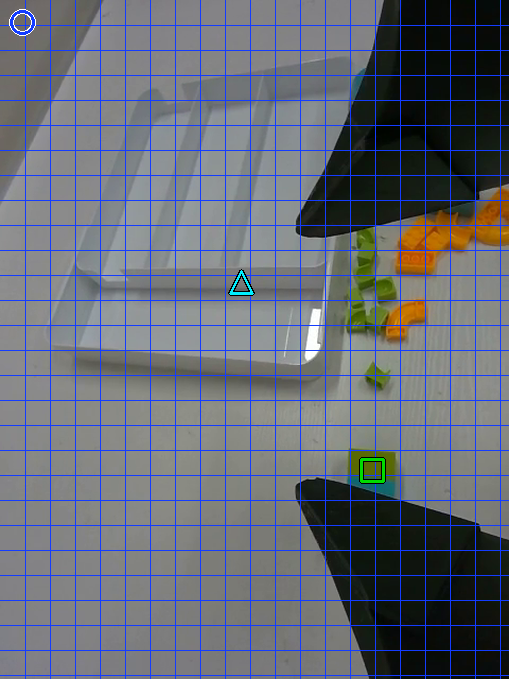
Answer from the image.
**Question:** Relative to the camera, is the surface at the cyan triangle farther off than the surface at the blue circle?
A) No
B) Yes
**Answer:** A

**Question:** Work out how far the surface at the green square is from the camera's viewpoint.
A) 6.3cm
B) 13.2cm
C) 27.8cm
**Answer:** C

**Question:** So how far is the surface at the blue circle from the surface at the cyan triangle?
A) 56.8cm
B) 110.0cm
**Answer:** A

